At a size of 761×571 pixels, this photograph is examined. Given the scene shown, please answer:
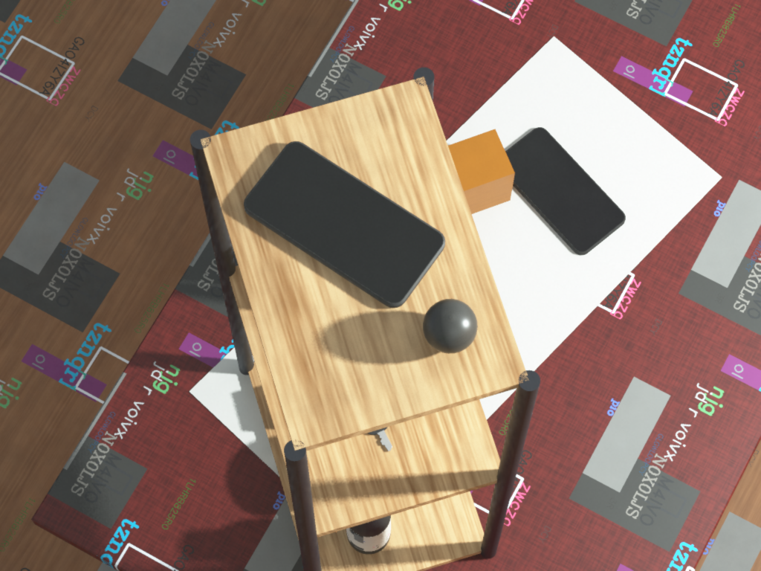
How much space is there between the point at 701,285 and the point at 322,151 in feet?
2.486

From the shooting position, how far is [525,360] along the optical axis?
2261 mm

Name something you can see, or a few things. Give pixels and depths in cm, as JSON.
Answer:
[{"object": "ball", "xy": [449, 326], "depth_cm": 156.8}]

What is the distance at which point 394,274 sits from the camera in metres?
1.618

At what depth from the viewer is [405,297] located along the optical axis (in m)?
1.612

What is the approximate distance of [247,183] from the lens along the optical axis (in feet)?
5.423

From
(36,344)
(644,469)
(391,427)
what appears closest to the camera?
(391,427)

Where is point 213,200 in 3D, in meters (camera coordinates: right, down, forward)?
(-0.145, -0.074, 1.769)

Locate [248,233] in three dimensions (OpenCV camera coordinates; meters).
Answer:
(-0.106, -0.041, 1.638)

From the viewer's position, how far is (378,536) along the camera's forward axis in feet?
6.905

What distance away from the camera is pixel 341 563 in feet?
7.127

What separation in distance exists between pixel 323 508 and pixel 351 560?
0.309 metres

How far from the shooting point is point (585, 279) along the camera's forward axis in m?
2.293

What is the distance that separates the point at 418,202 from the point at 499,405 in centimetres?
63.6

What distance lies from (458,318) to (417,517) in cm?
65.9

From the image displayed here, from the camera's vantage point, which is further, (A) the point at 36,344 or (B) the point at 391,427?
(A) the point at 36,344

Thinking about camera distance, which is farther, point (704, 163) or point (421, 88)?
point (704, 163)

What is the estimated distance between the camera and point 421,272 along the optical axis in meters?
1.619
